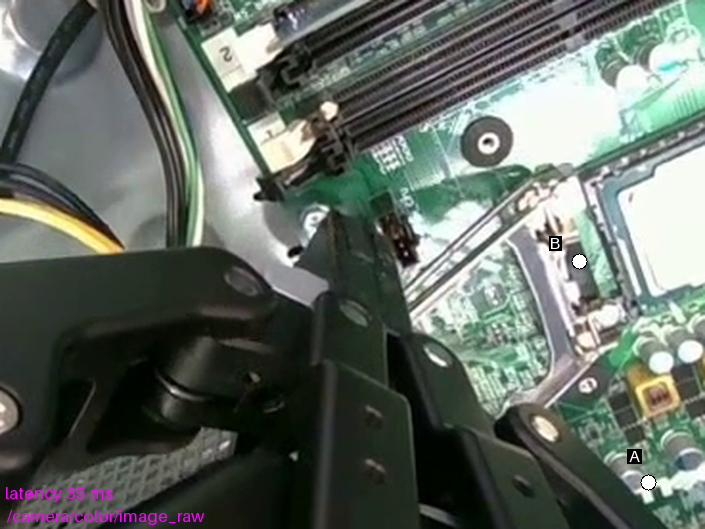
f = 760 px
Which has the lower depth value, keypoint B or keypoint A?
keypoint B
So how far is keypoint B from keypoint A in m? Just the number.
0.080
